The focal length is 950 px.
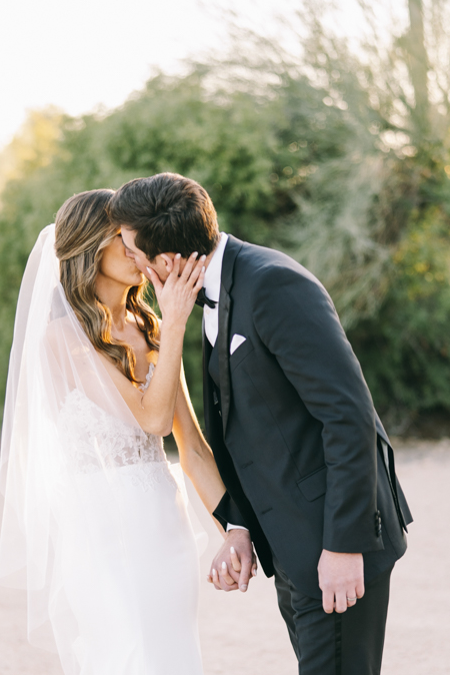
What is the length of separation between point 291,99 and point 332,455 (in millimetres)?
11310

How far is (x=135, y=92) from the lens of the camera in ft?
42.9

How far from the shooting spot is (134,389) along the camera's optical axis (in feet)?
10.0

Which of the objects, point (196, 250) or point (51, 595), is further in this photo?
point (51, 595)

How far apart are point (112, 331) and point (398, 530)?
114cm

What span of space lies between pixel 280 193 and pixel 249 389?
10.9m

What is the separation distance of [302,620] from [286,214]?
10.9 m

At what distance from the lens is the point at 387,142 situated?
1274cm

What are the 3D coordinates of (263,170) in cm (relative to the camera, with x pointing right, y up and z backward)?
(48, 211, -1240)

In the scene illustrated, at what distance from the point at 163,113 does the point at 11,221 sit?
2791 mm

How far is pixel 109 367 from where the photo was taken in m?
3.03

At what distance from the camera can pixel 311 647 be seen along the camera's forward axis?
2536 millimetres

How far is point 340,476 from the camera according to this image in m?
2.41

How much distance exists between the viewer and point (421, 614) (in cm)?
572

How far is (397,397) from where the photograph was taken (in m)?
13.6

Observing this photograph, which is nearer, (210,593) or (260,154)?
(210,593)

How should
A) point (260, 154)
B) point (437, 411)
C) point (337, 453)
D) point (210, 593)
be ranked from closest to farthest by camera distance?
1. point (337, 453)
2. point (210, 593)
3. point (260, 154)
4. point (437, 411)

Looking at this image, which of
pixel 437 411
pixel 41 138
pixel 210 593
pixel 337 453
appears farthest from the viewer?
pixel 41 138

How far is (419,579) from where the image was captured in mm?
6510

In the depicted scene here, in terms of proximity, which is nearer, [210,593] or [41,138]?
[210,593]

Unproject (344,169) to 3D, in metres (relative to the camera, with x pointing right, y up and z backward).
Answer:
(1.53, 2.14, -12.58)

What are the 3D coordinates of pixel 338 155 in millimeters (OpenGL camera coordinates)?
(1521, 2428, -13162)

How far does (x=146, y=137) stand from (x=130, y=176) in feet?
2.29
